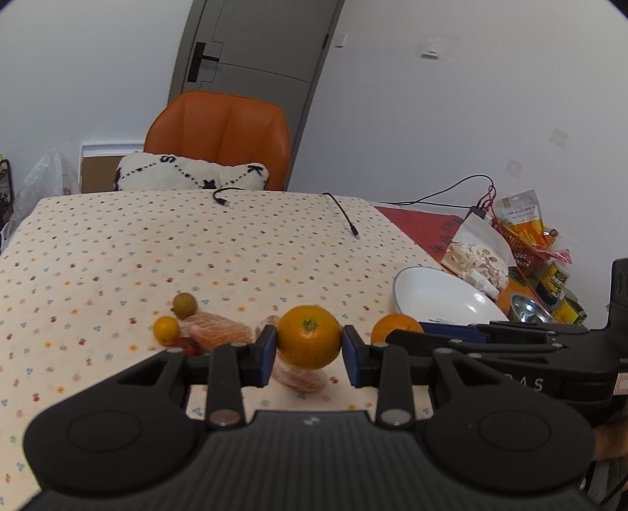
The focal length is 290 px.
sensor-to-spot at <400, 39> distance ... 104.5 centimeters
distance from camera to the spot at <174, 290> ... 28.8 centimeters
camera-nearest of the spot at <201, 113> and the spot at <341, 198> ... the spot at <341, 198>
